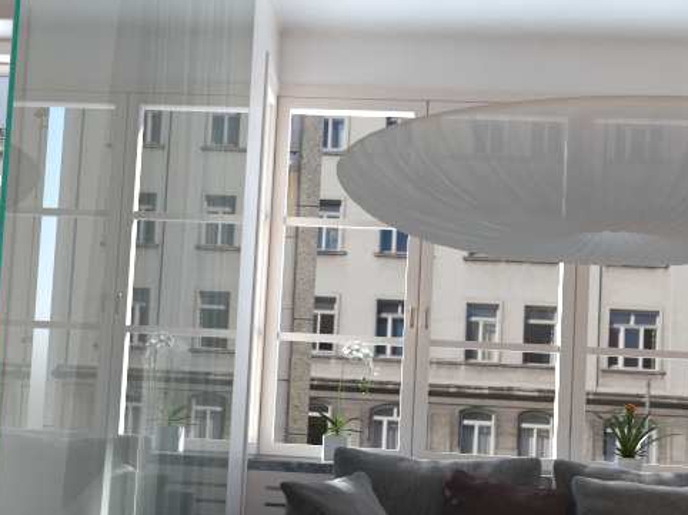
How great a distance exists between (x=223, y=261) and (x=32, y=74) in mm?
2322

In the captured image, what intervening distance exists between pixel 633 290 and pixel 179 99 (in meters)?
57.0

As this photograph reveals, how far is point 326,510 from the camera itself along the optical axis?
4517 millimetres

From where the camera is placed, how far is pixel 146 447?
3100 millimetres

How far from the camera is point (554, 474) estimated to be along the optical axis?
5.02 metres

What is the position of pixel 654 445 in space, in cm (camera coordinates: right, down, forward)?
(1381, 844, 5693)

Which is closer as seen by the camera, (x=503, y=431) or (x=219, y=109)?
(x=219, y=109)

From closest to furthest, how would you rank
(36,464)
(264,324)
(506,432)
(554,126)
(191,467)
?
(36,464) < (554,126) < (191,467) < (264,324) < (506,432)

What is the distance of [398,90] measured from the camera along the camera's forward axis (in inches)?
230

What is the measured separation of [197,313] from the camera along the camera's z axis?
383 centimetres

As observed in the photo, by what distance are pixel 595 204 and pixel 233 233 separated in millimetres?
1899

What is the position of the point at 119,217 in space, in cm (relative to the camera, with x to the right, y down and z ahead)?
(-49, -9, 271)

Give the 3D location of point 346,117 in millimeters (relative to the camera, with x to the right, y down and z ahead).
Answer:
(65, -7081, 64990)

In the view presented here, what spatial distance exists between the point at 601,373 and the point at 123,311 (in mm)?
57312

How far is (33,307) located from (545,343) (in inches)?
2311

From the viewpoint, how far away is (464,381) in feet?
200

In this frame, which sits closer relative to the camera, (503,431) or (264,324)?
(264,324)

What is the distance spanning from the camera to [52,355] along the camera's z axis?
221 centimetres

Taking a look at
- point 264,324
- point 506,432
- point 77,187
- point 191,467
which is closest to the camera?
point 77,187

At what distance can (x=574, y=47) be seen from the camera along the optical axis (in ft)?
19.2

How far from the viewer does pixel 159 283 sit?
3192 mm

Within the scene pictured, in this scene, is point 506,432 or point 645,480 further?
point 506,432

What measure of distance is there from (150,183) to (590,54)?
10.8ft
